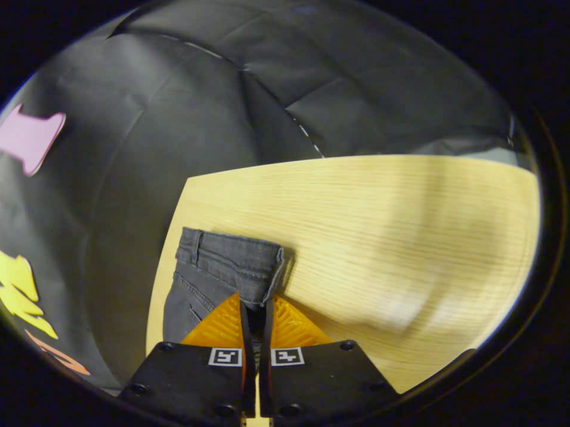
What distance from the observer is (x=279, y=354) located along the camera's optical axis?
0.061m

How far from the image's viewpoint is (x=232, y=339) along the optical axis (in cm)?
7.6

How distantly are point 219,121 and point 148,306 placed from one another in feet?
2.114

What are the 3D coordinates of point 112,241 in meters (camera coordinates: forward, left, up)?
(0.314, 0.408, -0.074)

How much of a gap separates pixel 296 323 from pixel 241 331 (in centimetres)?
3.3

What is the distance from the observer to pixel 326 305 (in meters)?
0.113

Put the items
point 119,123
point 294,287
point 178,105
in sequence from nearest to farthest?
point 294,287
point 119,123
point 178,105

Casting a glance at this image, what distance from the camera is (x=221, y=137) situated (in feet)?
1.506

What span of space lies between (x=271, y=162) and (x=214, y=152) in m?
0.182

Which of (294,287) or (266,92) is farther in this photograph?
(266,92)

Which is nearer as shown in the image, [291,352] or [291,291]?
[291,352]

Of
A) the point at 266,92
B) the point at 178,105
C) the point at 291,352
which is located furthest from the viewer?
the point at 266,92

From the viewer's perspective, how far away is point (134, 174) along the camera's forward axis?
34.8 centimetres

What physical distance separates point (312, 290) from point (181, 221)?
346 mm

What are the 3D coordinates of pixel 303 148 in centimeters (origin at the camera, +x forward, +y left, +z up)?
(70.7, -8.0, 28.6)

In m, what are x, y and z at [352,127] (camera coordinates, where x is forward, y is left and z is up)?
(0.620, -0.264, 0.359)

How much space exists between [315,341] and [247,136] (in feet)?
1.752

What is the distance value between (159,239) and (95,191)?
0.229 m

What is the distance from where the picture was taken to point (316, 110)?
58.1 centimetres

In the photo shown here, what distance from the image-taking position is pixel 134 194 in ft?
1.168

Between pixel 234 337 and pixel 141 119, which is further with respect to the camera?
pixel 141 119

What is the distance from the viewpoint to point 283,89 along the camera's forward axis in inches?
20.10

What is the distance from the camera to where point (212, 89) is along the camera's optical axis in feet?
1.271
